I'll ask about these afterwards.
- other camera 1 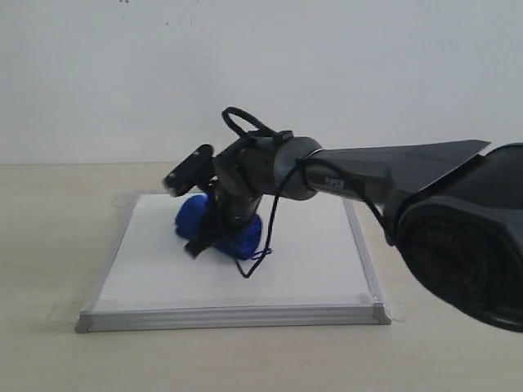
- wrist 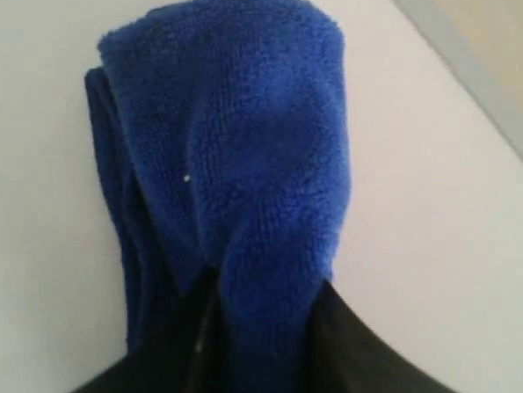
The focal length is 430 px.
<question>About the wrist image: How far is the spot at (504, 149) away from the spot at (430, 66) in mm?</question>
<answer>46</answer>
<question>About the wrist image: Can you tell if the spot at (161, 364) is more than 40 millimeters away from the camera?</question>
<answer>yes</answer>
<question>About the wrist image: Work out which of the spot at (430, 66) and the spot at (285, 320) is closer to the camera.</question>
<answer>spot at (285, 320)</answer>
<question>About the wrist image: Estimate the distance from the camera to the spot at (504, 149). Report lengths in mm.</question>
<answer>180</answer>
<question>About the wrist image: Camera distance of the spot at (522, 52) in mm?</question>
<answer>187</answer>
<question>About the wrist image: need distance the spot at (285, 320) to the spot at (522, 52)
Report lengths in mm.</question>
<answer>172</answer>
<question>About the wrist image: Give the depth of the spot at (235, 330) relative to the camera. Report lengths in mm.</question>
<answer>86</answer>
